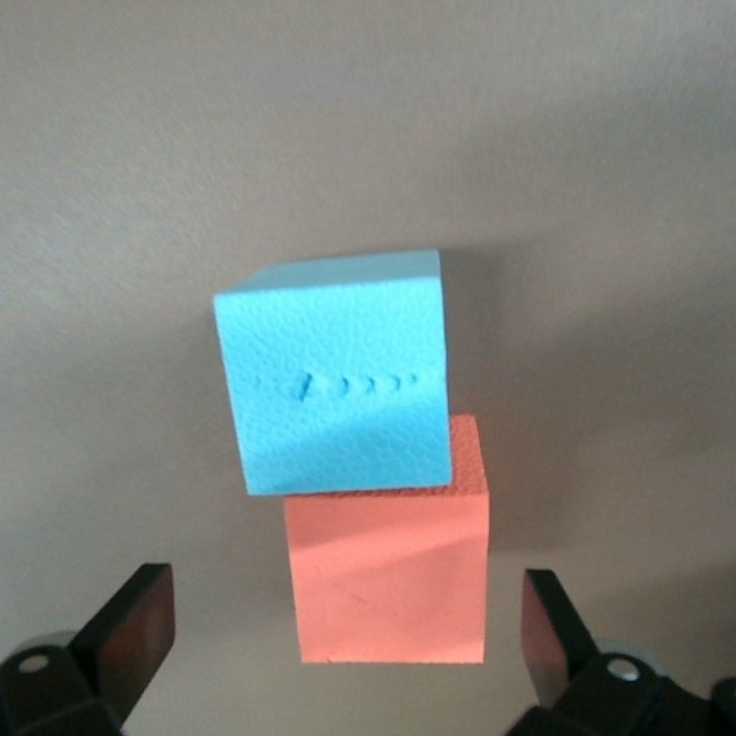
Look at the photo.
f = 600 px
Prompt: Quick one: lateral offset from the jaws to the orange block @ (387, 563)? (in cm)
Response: 1.0 to the right

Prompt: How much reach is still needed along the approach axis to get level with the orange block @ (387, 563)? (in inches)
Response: 0.6

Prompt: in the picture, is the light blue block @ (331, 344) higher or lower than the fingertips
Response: higher

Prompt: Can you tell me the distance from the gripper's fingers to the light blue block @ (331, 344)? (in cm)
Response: 7.1

